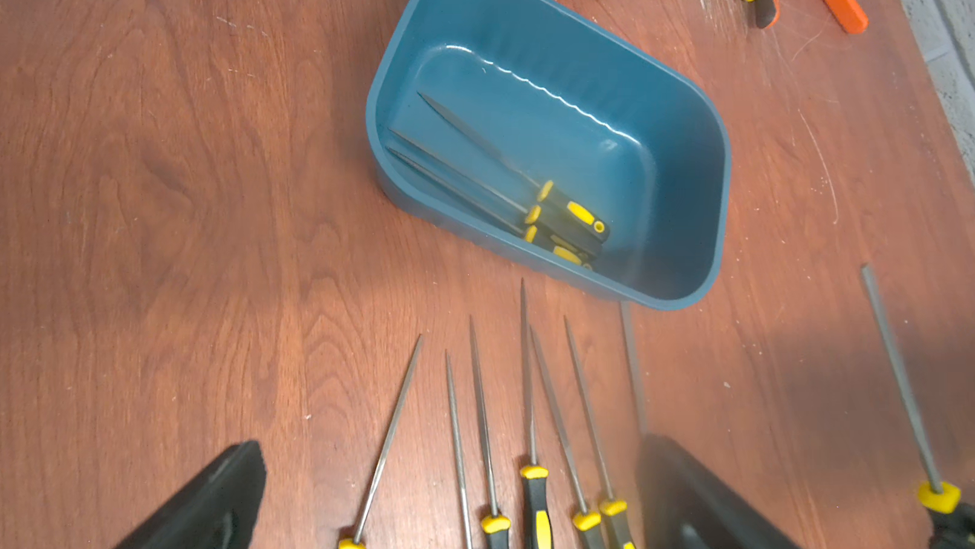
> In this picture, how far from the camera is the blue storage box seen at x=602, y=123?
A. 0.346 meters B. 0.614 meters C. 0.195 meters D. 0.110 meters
A
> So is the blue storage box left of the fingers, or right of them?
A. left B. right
B
